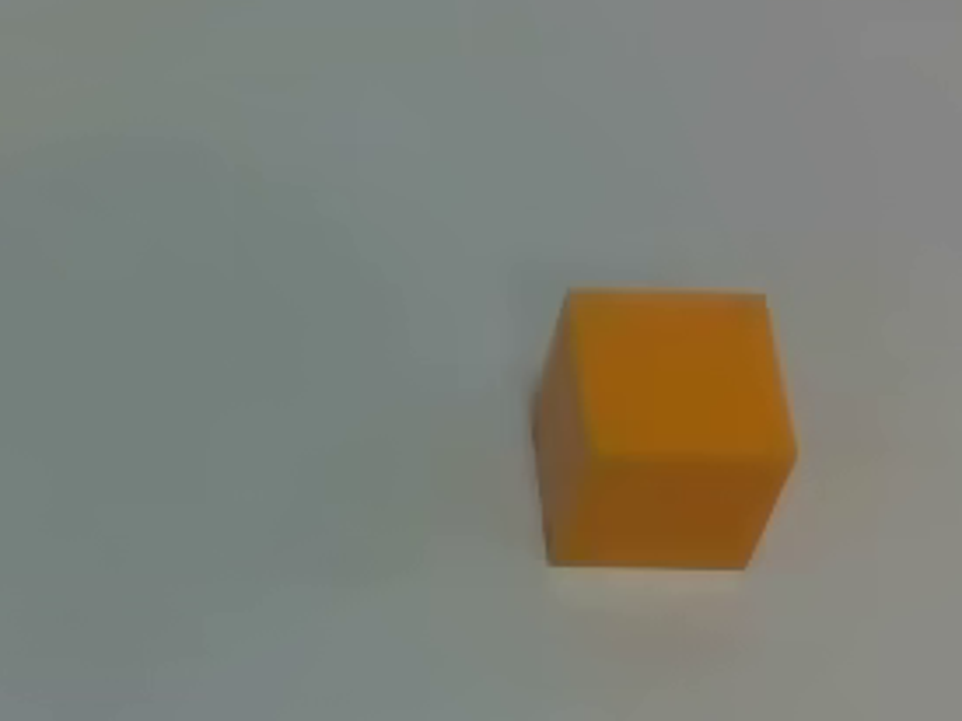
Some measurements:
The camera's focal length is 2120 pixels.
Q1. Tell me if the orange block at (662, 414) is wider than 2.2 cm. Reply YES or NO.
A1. YES

